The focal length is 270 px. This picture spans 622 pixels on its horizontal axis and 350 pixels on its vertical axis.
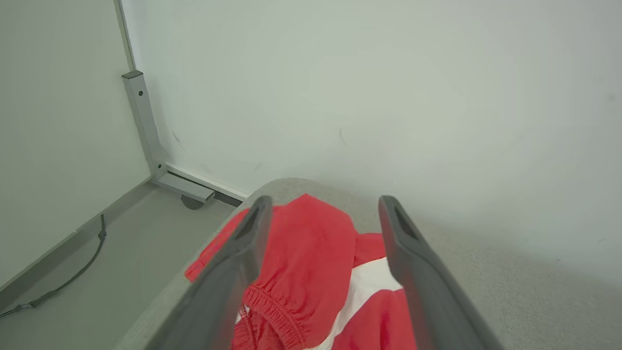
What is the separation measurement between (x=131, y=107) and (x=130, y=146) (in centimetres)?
9.5

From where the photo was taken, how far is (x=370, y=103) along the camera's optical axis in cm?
49.2

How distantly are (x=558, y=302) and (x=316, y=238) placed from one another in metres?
0.335

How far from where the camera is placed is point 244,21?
0.498 metres

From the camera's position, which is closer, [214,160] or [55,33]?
[55,33]

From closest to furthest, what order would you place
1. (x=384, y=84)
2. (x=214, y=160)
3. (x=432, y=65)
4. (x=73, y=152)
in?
(x=432, y=65) < (x=384, y=84) < (x=73, y=152) < (x=214, y=160)

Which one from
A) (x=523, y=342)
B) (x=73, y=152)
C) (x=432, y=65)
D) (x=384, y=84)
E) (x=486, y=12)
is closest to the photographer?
(x=523, y=342)

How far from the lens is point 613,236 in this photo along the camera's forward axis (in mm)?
444

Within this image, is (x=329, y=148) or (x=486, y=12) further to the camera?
(x=329, y=148)

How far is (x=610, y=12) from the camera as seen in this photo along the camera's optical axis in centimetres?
30.3

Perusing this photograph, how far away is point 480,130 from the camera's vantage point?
17.41 inches

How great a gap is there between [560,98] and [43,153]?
866mm

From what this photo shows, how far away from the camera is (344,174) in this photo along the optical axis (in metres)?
0.604

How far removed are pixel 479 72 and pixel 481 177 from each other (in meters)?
0.193

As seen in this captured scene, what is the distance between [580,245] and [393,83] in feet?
1.558

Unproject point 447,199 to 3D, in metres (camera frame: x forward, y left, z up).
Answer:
(0.539, -0.276, -0.051)

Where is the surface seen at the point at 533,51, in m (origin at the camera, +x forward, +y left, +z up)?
(0.357, -0.312, 0.174)

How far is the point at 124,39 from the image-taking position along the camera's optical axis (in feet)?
1.781

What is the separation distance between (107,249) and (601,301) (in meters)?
0.913

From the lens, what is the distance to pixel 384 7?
1.319 feet

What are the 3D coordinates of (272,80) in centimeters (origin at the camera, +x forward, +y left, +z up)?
(54.5, 7.7, 18.8)

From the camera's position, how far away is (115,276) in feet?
1.888

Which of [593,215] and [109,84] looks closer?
[593,215]
